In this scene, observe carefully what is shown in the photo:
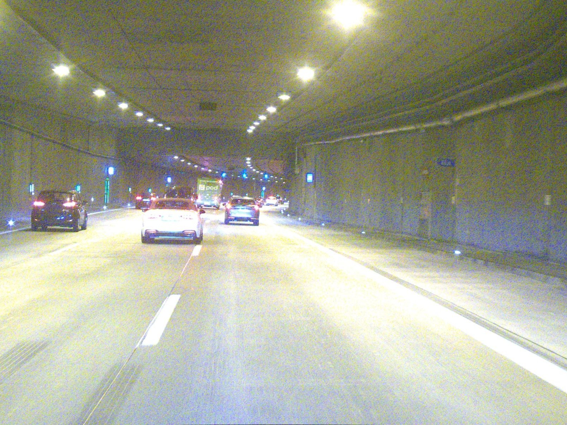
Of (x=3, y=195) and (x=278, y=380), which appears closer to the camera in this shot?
(x=278, y=380)

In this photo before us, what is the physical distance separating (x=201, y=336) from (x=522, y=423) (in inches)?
217

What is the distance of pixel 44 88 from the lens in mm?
46319

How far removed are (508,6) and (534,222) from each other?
21.3 feet

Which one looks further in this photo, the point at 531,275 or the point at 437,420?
the point at 531,275

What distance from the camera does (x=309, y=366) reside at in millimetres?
11007

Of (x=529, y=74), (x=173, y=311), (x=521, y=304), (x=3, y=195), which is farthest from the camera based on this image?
(x=3, y=195)

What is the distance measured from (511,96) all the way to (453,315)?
14420 mm

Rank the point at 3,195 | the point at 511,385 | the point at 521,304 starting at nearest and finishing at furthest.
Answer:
the point at 511,385, the point at 521,304, the point at 3,195

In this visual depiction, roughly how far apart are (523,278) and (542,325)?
8.66 metres

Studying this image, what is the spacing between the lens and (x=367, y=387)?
990cm

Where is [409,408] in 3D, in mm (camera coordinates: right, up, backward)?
(925, -1430, -8927)

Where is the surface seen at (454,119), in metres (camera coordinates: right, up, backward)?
(5.22, 2.84, -37.23)

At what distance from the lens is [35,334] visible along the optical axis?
43.6ft

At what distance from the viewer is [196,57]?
30.9m

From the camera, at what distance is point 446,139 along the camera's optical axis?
126 feet

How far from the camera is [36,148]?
57636 mm

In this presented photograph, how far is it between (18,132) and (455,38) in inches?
1240

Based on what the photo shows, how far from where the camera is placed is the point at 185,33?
85.4 ft

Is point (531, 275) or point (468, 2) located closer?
point (468, 2)

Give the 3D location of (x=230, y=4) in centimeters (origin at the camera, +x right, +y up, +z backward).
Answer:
(-98, 384, -2247)

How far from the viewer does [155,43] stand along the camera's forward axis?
2837 cm

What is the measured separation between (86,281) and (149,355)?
387 inches
